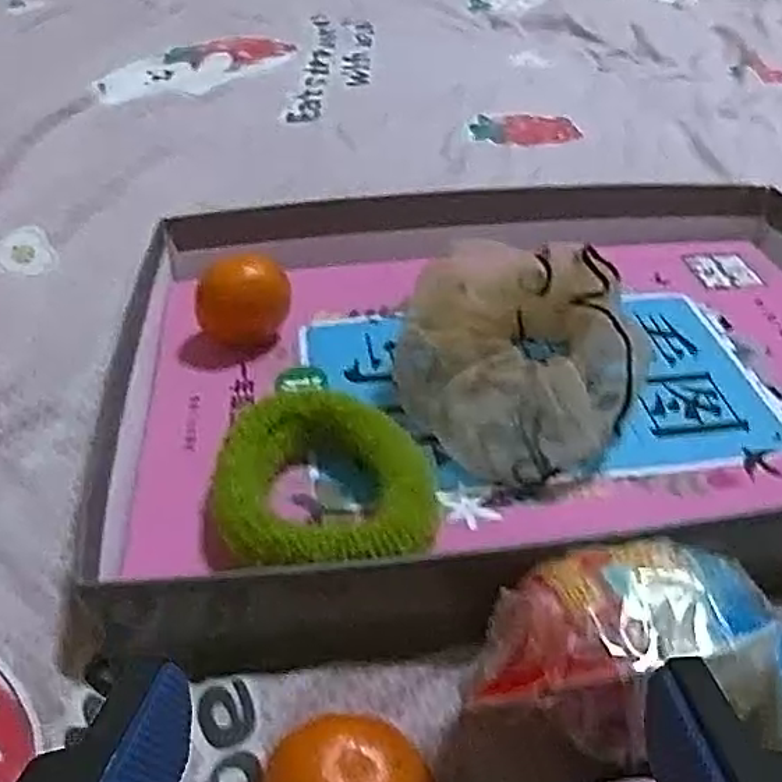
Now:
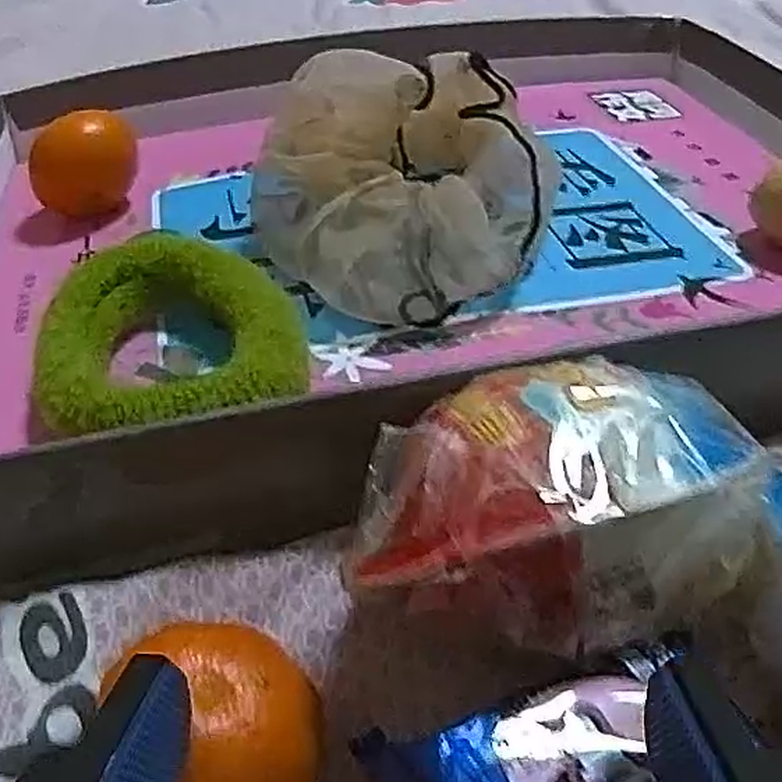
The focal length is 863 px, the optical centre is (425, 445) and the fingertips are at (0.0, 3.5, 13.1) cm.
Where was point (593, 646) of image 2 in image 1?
[637, 757]
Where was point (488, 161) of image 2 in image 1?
[591, 343]
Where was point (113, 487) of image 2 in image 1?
[278, 601]
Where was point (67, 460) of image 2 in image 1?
[245, 582]
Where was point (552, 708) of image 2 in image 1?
out of view
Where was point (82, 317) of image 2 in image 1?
[253, 455]
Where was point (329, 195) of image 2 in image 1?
[459, 367]
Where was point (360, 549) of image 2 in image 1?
[479, 678]
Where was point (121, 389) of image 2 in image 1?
[289, 524]
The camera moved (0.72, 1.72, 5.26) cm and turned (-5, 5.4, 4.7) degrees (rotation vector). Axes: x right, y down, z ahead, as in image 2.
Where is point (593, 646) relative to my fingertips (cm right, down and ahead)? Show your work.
Same point in image 1: (637, 757)
Lens distortion: too large to triangulate
Depth by eye: about 13.9 cm
Right of the camera = (x - centre x) * depth / focal length = (593 - 425) * 13.9 / 863 = 2.7 cm
Down from the camera = (y - centre y) * depth / focal length = (646 - 445) * 13.9 / 863 = 3.2 cm
Offset = (right, down, depth) - fingertips = (2.7, 3.2, 13.9) - (0.0, 3.5, 13.1) = (2.7, -0.3, 0.8) cm
Would closing now pinch that exact spot? maybe
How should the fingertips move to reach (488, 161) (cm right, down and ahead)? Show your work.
Same point in image 1: (591, 343)
Lens distortion: too large to triangulate
Depth by eye: about 22.8 cm
Right of the camera: about 1.7 cm
Down from the camera: about -7.8 cm
Offset = (right, down, depth) - fingertips = (1.7, -7.8, 22.8) - (0.0, 3.5, 13.1) = (1.7, -11.3, 9.7) cm
Would closing now pinch that exact spot? no
